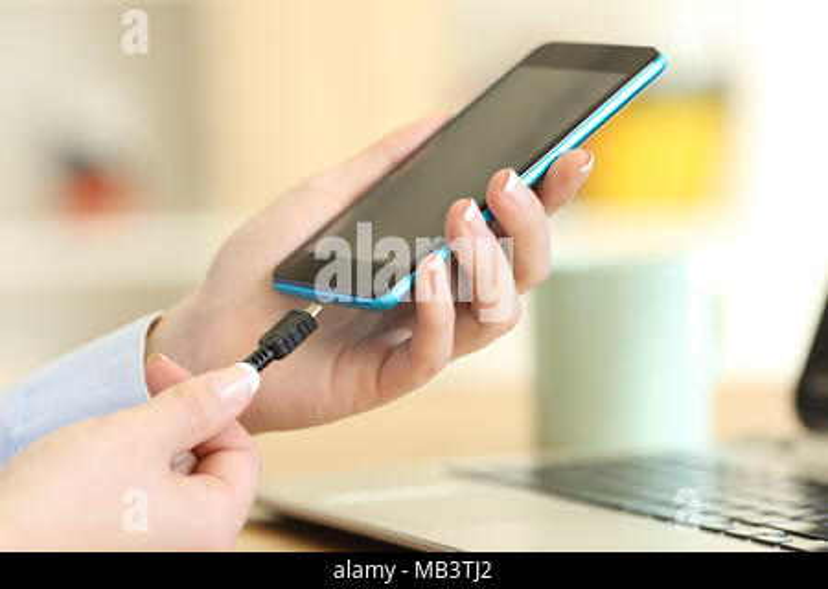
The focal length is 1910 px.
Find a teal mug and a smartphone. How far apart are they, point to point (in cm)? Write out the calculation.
Teal mug: pixel (624, 356), depth ≈ 79.4 cm
Smartphone: pixel (466, 168), depth ≈ 64.8 cm
Gap across the image ≈ 9.8 cm
Depth gap = 79.4 - 64.8 = 14.6 cm
Straight-line distance = sqrt(gap across the image^2 + depth gap^2) = sqrt(9.8^2 + 14.6^2) = 17.6 cm
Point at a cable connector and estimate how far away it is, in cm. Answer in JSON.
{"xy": [284, 337], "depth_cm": 58.2}
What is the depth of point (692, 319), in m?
0.801
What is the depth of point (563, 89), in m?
0.649
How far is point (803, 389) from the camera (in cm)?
76.5
